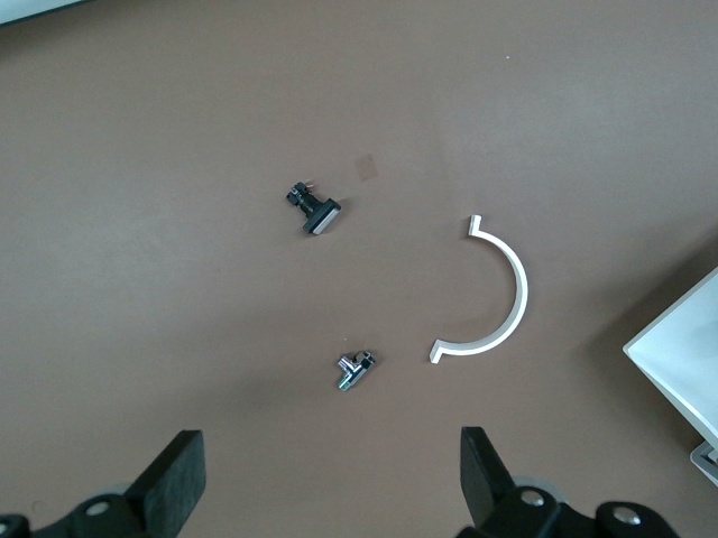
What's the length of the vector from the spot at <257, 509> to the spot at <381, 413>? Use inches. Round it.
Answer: 9 inches
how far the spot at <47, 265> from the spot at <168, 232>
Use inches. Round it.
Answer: 7 inches
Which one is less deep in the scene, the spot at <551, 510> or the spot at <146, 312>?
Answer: the spot at <551, 510>
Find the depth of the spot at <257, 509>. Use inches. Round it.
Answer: 24 inches
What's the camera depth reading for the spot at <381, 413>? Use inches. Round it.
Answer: 23 inches
